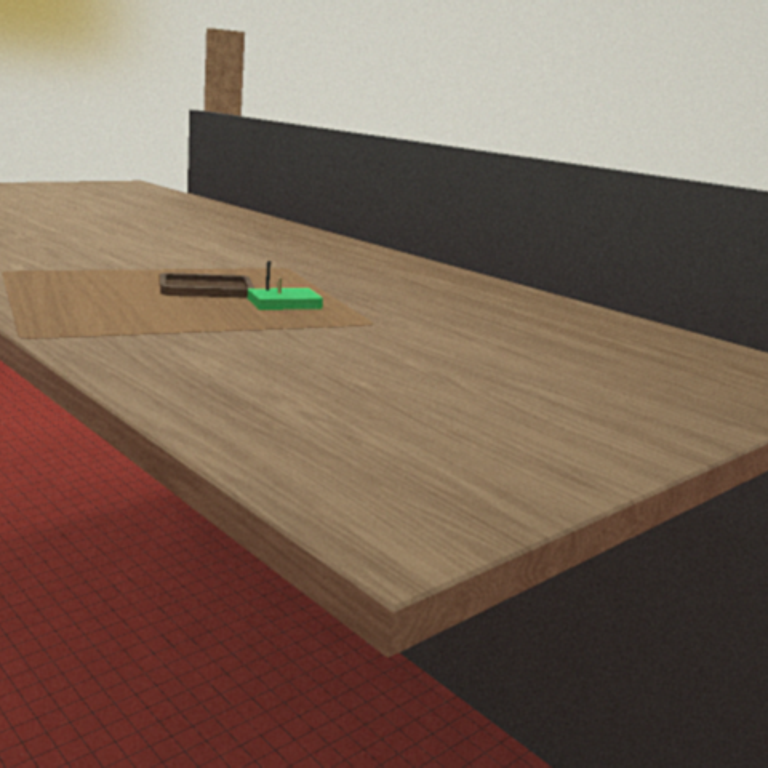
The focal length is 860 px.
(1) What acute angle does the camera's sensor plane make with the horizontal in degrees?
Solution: 71
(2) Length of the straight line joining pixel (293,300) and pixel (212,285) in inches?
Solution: 5
